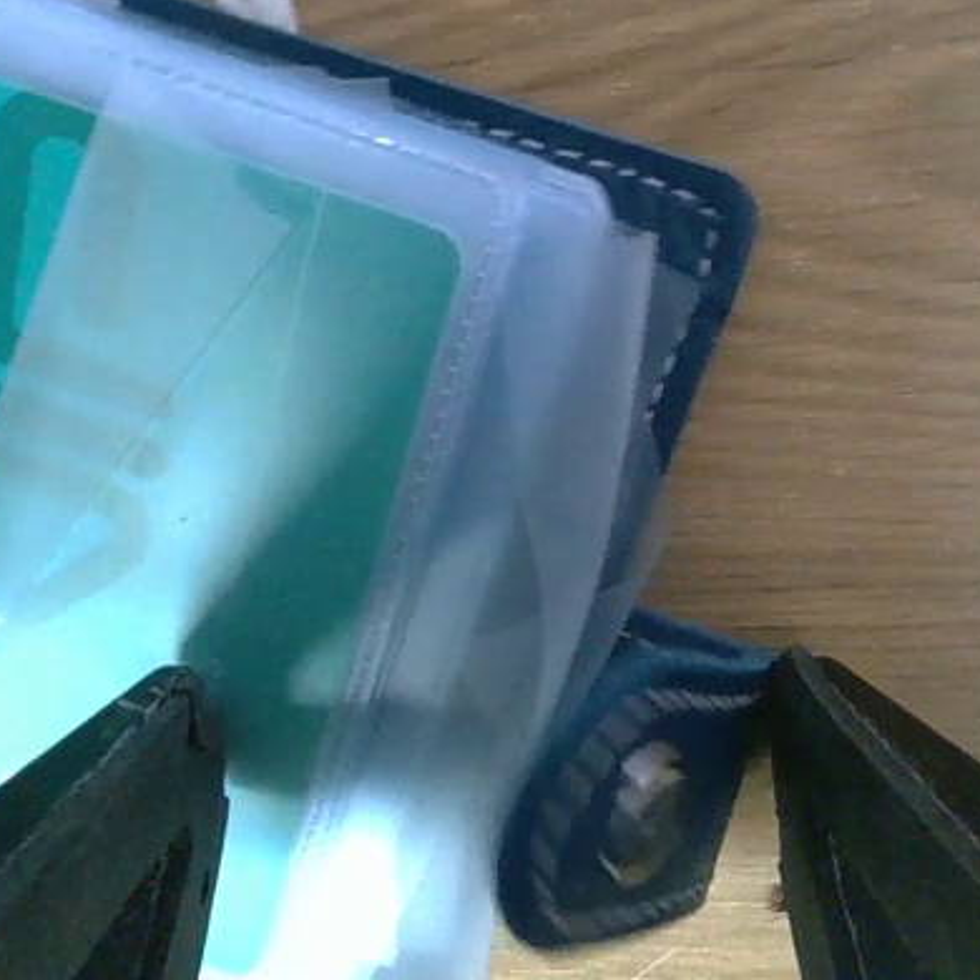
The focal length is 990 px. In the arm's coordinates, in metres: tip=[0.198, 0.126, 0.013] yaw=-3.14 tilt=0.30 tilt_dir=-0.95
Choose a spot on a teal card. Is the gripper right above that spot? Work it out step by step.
Teal card: at (292, 413)
Going straight down, the gripper lands at: (499, 718)
Error right in the image: about -0.016 m
Error up in the image: about 0.032 m
Image right, in the arm's axes = (cos(yaw), sin(yaw)) = (cos(-3.14), sin(-3.14)) = (-1.000, -0.002)
Image up, in the arm's axes = (-sin(yaw), cos(yaw)) = (0.002, -1.000)
Move = error right * image right + error up * image up = -0.016 * (-1.000, -0.002) + 0.032 * (0.002, -1.000) = (0.016, -0.032) m
New position = tip + move = (0.198, 0.126) + (0.016, -0.032) = (0.214, 0.094) m
Distance to move = sqrt(0.016^2 + (-0.032)^2) = 0.036 m
Lined up (within 0.02 m)? 0.036 >= 0.02, so no
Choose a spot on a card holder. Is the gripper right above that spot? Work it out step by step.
Card holder: at (599, 250)
Going straight down, the gripper lands at: (499, 718)
Error right in the image: about 0.009 m
Error up in the image: about 0.046 m
Image right, in the arm's axes = (cos(yaw), sin(yaw)) = (cos(-3.14), sin(-3.14)) = (-1.000, -0.002)
Image up, in the arm's axes = (-sin(yaw), cos(yaw)) = (0.002, -1.000)
Move = error right * image right + error up * image up = 0.009 * (-1.000, -0.002) + 0.046 * (0.002, -1.000) = (-0.009, -0.046) m
New position = tip + move = (0.198, 0.126) + (-0.009, -0.046) = (0.189, 0.080) m
Distance to move = sqrt((-0.009)^2 + (-0.046)^2) = 0.047 m
Lined up (within 0.02 m)? 0.047 >= 0.02, so no
